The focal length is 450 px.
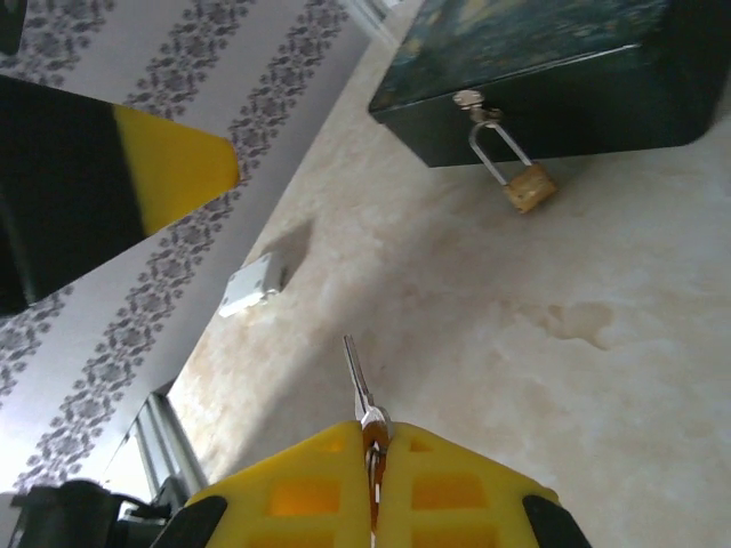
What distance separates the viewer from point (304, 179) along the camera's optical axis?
0.660 m

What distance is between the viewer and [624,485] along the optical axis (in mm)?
210

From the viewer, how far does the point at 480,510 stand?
0.200ft

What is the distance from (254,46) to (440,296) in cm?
56.4

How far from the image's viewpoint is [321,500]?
72mm

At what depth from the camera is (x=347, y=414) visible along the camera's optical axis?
14.39 inches

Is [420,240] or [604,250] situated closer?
[604,250]

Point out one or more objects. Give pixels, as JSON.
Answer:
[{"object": "key", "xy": [355, 378]}]

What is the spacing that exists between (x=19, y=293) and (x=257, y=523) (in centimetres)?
10.2

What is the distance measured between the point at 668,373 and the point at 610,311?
0.046 m

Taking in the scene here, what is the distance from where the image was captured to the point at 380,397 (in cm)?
34.8

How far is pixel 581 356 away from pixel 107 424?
0.700 metres

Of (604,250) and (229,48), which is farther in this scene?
(229,48)

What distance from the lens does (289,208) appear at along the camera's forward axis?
65.1 centimetres

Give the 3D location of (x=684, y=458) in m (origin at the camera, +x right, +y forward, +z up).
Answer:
(0.143, 0.199, -0.083)

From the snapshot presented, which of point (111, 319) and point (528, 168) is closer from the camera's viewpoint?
point (528, 168)

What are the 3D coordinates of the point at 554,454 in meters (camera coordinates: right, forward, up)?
(0.101, 0.238, -0.098)

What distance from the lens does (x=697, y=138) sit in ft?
0.854
